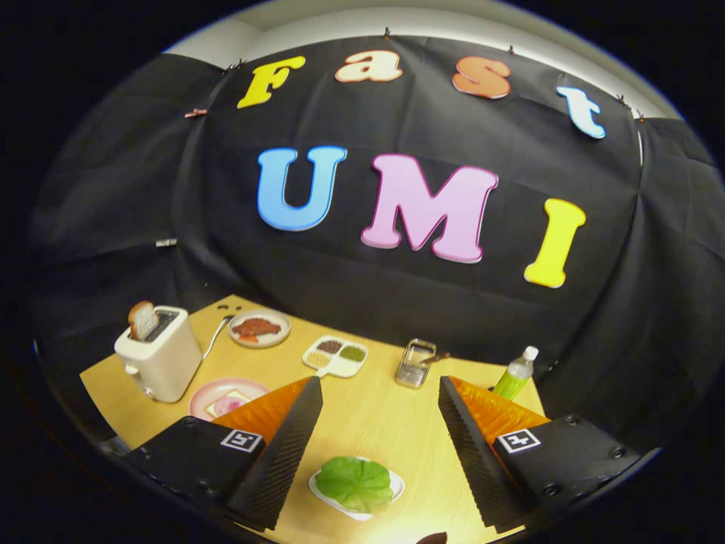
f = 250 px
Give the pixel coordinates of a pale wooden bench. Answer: (366, 416)
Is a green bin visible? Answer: no
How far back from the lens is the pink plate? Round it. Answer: around 0.38 metres
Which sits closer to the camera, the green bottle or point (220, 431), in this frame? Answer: point (220, 431)
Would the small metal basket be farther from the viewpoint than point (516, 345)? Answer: no
